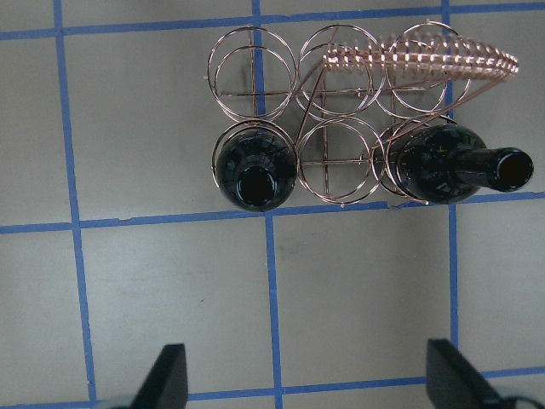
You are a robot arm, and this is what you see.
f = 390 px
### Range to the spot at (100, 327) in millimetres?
513

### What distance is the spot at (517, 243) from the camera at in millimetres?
518

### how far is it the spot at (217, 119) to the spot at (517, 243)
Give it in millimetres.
423

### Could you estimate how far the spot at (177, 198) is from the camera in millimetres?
502

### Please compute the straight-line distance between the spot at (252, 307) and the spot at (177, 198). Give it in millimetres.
172

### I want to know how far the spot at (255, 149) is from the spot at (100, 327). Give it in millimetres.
350

